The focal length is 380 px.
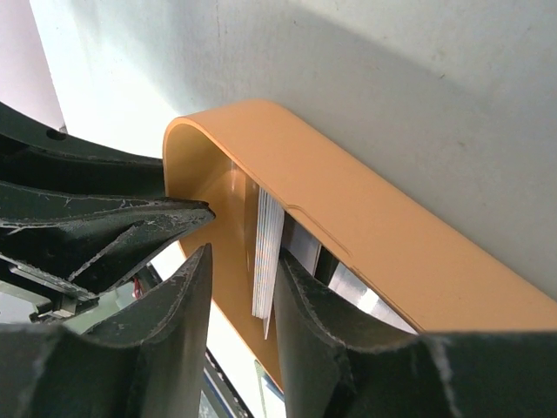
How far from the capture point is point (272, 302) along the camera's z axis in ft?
0.569

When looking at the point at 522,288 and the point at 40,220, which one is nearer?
the point at 522,288

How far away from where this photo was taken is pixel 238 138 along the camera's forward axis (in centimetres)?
13.1

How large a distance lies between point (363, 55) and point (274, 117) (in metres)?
0.039

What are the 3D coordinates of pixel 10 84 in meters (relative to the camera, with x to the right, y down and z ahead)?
(-0.429, -0.201, 0.561)

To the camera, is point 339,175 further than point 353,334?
Yes

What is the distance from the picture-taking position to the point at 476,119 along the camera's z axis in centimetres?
10.4

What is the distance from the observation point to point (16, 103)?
58.5 centimetres

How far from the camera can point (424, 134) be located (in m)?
0.117

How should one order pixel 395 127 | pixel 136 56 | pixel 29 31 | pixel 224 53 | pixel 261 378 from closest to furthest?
1. pixel 395 127
2. pixel 224 53
3. pixel 136 56
4. pixel 261 378
5. pixel 29 31

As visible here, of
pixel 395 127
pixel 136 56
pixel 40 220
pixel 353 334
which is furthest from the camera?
pixel 136 56

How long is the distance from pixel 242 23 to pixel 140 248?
0.121 metres

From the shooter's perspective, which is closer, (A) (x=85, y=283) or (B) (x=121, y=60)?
(A) (x=85, y=283)

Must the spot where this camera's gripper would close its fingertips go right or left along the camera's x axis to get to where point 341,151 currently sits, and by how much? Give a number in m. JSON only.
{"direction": "right", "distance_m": 0.037}

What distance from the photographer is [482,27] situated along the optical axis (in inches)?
3.72

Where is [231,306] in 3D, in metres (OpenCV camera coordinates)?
(-0.024, 0.049, 0.189)

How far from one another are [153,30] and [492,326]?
0.232 m

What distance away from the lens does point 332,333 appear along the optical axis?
68 millimetres

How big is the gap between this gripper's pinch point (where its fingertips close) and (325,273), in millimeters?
34

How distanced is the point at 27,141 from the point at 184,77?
9.4 centimetres

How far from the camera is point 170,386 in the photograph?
0.062 metres

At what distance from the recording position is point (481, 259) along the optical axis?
109mm

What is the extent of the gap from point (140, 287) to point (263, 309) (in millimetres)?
412

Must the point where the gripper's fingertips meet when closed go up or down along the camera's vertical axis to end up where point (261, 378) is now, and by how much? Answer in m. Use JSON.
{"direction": "down", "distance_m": 0.124}

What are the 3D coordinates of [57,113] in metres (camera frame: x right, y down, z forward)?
(-0.399, -0.172, 0.642)

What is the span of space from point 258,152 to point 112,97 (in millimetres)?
278

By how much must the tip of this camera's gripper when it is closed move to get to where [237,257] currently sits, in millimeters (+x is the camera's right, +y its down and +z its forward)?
(-8, 10, 57)
